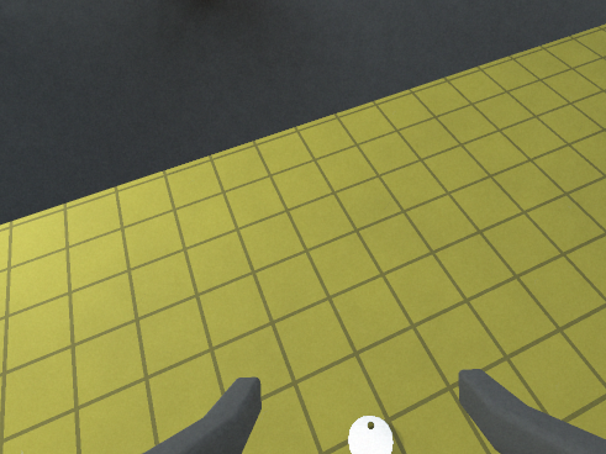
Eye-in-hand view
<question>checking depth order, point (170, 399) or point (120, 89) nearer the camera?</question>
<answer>point (170, 399)</answer>
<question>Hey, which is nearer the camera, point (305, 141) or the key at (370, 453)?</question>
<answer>key at (370, 453)</answer>
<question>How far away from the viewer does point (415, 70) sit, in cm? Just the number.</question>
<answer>152.8</answer>
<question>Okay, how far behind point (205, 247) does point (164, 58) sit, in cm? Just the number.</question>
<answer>146.5</answer>
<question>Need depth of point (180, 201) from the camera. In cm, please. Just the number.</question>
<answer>30.5</answer>
